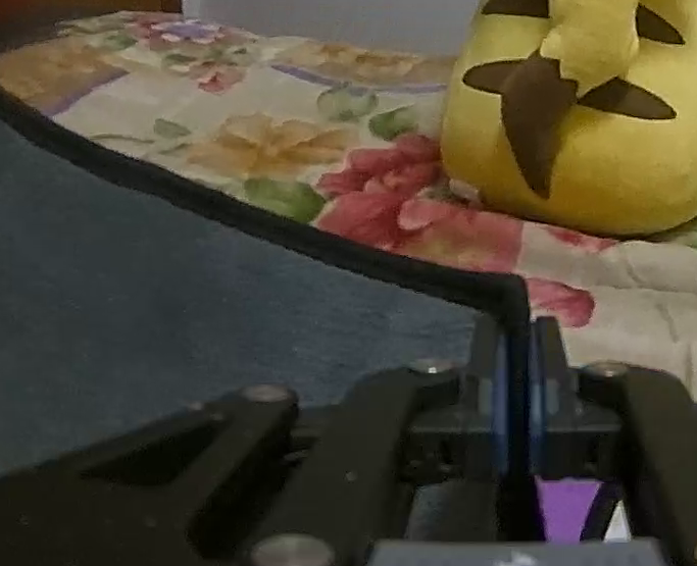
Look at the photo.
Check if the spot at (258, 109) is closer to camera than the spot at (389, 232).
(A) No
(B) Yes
A

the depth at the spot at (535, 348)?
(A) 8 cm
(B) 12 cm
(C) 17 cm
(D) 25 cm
B

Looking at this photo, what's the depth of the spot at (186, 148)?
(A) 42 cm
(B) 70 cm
B

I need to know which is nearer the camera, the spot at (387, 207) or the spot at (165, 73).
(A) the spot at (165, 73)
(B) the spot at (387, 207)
B

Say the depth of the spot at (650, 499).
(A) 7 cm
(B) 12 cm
A

